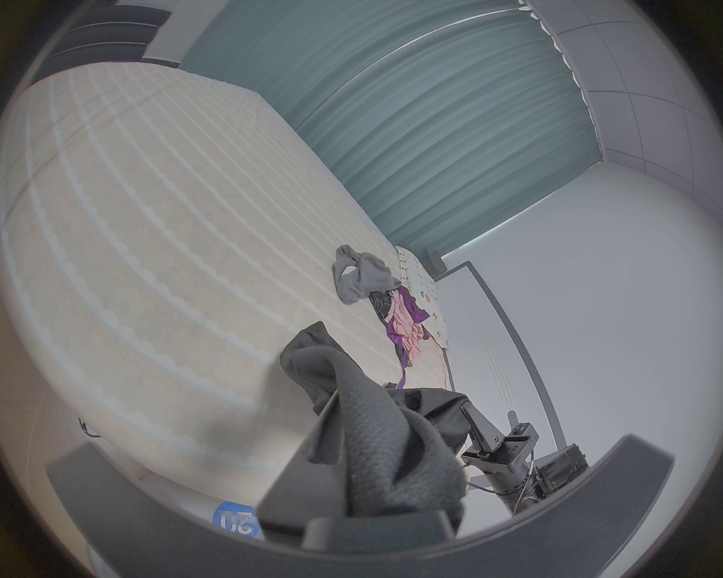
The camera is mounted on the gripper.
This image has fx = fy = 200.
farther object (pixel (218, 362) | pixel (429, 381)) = pixel (429, 381)
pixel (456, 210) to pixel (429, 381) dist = 57.5 inches
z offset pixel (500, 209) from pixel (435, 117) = 14.6 inches
